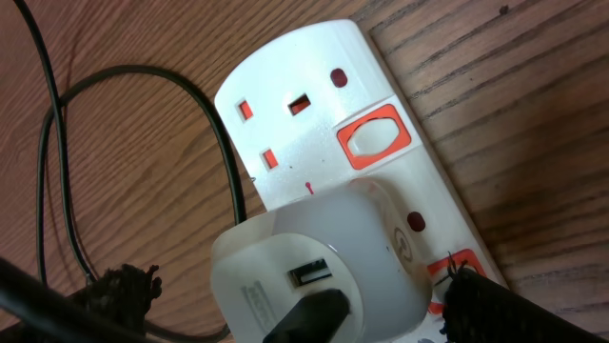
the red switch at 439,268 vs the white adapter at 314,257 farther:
The red switch
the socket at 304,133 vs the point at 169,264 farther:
The point at 169,264
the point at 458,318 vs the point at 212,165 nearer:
The point at 458,318
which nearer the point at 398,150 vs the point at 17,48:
The point at 398,150
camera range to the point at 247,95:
12.2 cm
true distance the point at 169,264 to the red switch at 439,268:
17.0 cm
